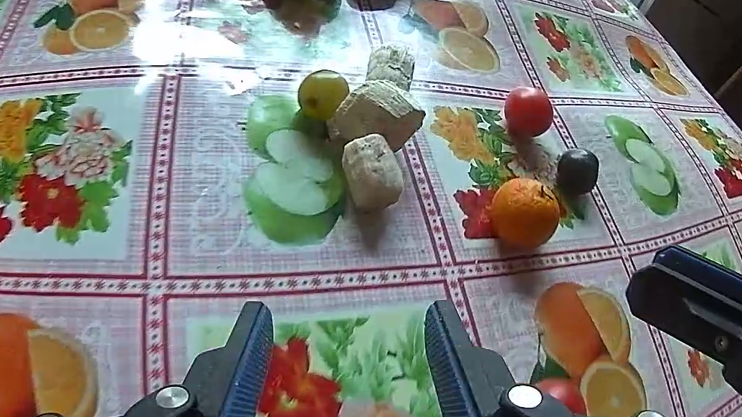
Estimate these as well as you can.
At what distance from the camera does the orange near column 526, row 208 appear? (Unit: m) About 0.191 m.
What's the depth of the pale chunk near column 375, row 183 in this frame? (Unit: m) Approximately 0.185 m.
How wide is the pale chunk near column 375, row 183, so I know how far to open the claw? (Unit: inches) Approximately 0.9 in.
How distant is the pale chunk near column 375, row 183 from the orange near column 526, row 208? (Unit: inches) roughly 2.8 in
